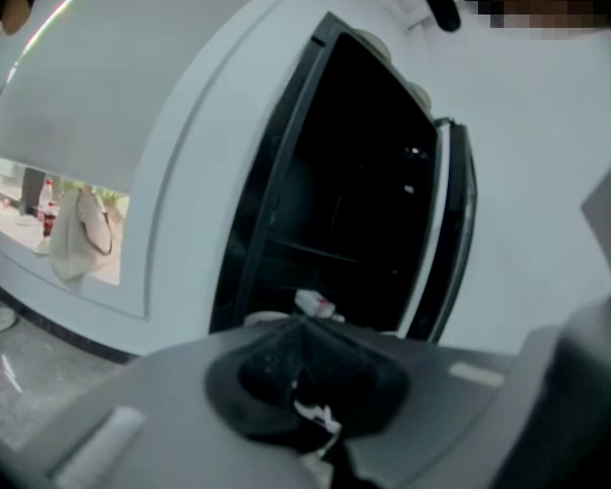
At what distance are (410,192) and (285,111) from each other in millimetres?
334

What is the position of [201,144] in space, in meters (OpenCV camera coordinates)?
(-0.304, -0.290, 0.397)

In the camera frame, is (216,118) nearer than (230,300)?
No

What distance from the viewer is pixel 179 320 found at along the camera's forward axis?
17.96 inches

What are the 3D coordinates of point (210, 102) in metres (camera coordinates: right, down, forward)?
(-0.293, -0.436, 0.376)

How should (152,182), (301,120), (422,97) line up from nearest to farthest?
(301,120) < (422,97) < (152,182)

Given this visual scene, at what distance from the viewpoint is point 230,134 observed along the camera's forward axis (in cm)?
42.3

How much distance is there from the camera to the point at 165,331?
440mm

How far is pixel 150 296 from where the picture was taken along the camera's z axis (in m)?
0.407

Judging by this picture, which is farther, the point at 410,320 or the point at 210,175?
the point at 210,175

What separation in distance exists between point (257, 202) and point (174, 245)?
441 millimetres

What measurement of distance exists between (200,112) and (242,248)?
531mm

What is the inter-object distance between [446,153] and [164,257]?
791 mm

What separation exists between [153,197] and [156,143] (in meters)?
0.157

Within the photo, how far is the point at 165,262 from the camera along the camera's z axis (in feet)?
1.367

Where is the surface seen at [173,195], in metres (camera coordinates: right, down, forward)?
(-0.376, -0.135, 0.395)

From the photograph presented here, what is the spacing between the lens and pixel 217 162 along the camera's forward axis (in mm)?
426

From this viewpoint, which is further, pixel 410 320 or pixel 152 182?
pixel 152 182

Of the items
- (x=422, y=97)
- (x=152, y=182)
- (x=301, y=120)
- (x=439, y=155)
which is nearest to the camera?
(x=301, y=120)

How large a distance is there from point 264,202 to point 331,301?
40.9cm

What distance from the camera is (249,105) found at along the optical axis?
1.387 ft

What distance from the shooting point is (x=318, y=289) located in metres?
0.529

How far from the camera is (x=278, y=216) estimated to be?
1.500 feet
